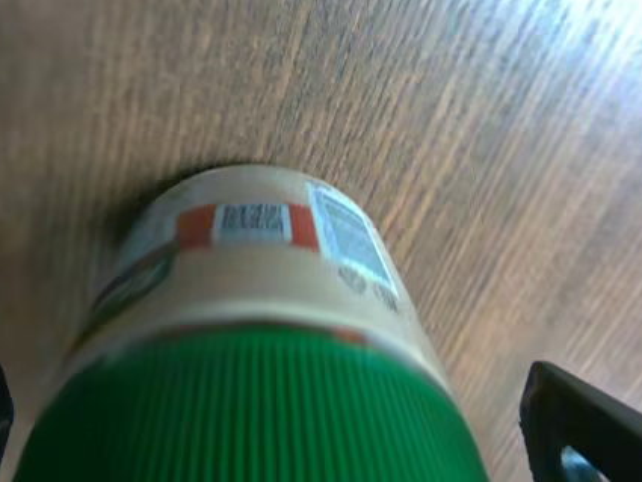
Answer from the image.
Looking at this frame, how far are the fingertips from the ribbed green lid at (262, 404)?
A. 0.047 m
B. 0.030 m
A.
